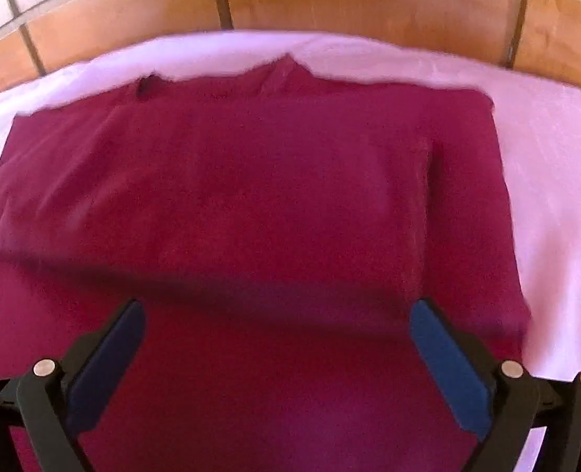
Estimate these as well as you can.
How far apart are point (x=351, y=333) and point (x=389, y=189) in real space, point to point? Tell me briefly. Answer: Roughly 7.1 centimetres.
How far is point (x=287, y=410) from me, looking through this camera? Answer in a sentence. Answer: The camera is 11.4 centimetres from point (x=287, y=410).
How long would a straight line from point (x=304, y=248) to point (x=282, y=250) be? Tell me briefly. Answer: About 1.0 centimetres, straight-line.
Depth of point (x=524, y=108) from the viewer? Tell me briefly. Answer: 23.3 centimetres or so.
From the camera's point of view, is point (x=282, y=250) more than 7 centimetres away? (yes/no) Answer: Yes
